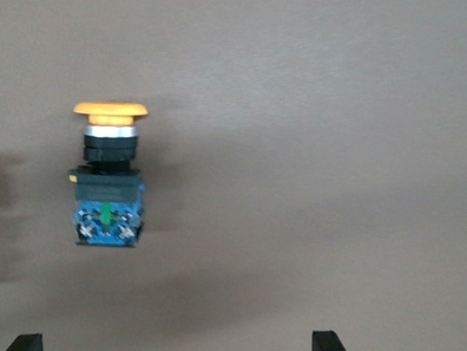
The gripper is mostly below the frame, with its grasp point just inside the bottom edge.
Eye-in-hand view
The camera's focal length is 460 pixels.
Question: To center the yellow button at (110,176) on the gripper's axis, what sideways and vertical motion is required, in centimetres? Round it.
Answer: Left 4cm, up 5cm

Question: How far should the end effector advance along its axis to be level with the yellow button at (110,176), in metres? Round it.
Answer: 0.09m

